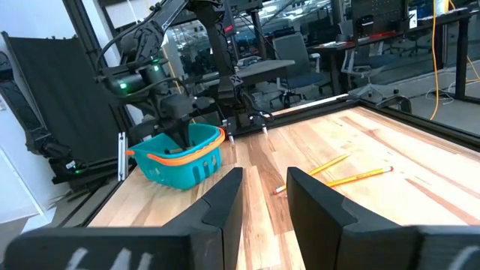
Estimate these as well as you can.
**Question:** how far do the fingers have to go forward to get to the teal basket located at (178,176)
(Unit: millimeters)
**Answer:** The axial distance from the jaws to the teal basket located at (178,176) is 339 mm.

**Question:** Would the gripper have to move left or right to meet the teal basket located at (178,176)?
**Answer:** The teal basket located at (178,176) is positioned to the gripper's left.

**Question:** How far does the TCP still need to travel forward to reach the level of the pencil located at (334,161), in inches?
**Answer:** The forward distance from the fingertips along the tool axis to the pencil located at (334,161) is 13.3 in.

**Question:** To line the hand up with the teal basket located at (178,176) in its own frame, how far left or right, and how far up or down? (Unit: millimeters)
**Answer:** The in-plane displacement from the gripper axis to the teal basket located at (178,176) amounts to 144 mm to the left and 198 mm down.

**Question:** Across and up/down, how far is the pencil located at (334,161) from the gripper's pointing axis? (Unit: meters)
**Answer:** The sideways and vertical offset from the gripper's axis to the pencil located at (334,161) is 0.168 m to the right and 0.163 m down.

